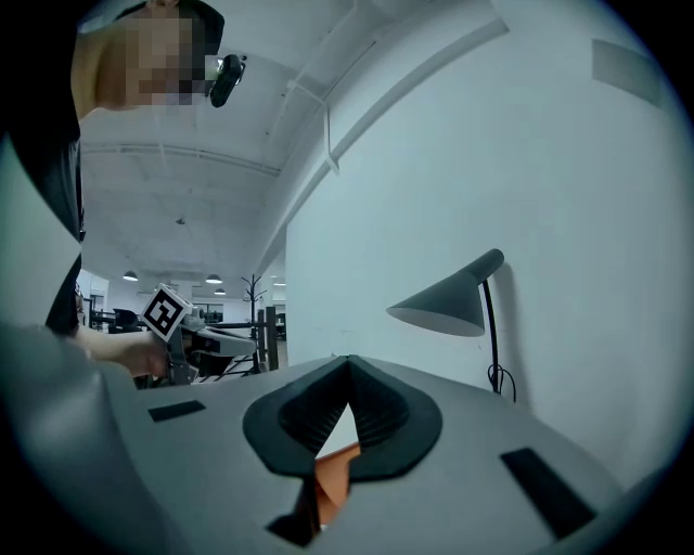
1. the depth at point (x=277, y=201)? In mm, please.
2217 mm
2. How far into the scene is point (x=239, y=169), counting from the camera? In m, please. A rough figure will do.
2.18 m
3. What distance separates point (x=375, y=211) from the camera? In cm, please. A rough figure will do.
67 cm
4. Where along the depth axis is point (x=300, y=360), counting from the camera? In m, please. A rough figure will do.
1.22 m
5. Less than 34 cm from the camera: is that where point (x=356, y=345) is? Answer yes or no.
no
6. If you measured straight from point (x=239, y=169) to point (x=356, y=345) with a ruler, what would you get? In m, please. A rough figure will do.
3.22 m
